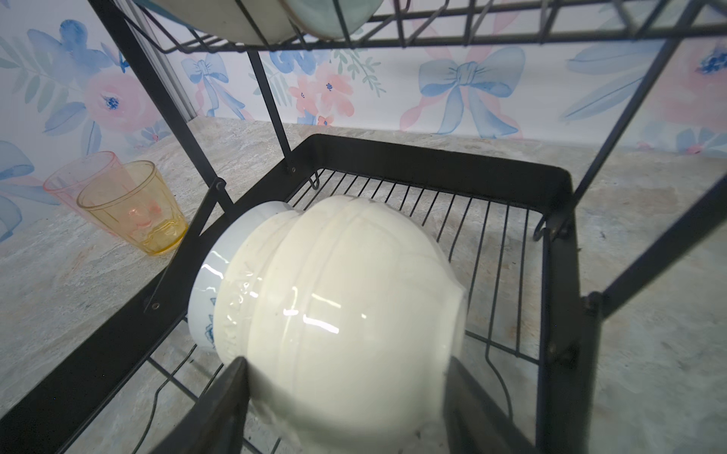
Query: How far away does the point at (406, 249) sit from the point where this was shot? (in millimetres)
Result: Its depth is about 95 millimetres.
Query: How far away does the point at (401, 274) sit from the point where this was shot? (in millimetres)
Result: Its depth is about 88 millimetres.
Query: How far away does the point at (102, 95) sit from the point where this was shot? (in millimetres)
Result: Its depth is about 553 millimetres.
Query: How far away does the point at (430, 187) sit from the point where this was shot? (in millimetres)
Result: Its depth is about 302 millimetres.
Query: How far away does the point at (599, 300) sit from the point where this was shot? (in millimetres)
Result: Its depth is about 111 millimetres.
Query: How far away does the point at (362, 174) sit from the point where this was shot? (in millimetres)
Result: Its depth is about 337 millimetres.
